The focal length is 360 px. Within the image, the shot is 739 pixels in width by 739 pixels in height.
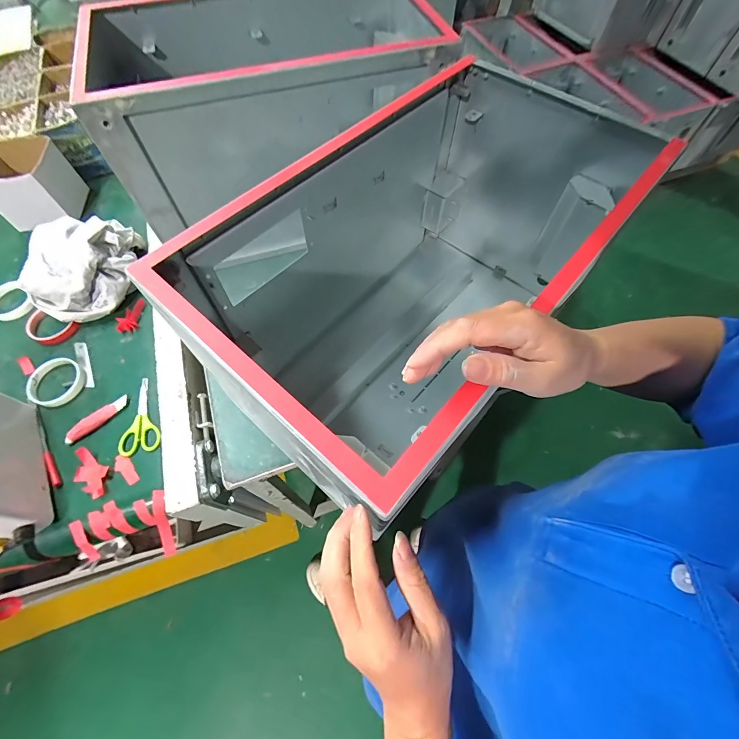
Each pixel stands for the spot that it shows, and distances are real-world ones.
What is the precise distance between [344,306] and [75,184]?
69.7 cm

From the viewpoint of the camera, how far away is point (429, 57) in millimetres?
531

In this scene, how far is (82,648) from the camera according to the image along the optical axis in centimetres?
105.1

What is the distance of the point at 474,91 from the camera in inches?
20.80

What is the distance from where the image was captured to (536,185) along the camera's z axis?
58.0cm

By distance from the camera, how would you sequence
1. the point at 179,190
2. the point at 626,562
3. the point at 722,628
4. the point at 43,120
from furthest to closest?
the point at 43,120, the point at 179,190, the point at 626,562, the point at 722,628

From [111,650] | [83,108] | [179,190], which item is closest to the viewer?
[83,108]

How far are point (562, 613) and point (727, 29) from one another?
89.06 inches

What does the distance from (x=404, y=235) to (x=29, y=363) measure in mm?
711

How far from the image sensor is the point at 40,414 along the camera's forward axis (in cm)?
58.7

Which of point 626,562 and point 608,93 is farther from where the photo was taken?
point 608,93

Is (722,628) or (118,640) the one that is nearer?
(722,628)

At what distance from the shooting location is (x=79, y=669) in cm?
102.6

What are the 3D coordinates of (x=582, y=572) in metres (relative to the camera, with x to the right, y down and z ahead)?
(0.111, 0.106, 0.188)

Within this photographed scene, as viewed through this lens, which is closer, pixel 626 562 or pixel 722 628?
pixel 722 628

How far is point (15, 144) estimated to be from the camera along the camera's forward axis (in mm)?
758

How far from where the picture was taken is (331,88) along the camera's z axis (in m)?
0.528

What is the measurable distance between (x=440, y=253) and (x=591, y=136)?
322 mm

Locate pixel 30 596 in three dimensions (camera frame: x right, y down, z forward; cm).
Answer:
(-67.4, 45.2, 72.0)

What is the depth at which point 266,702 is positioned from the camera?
104.2 centimetres

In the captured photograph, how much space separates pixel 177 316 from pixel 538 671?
1.059 feet

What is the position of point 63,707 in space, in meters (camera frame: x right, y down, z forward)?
(-0.834, 0.922, 0.989)

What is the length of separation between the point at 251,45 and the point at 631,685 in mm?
989
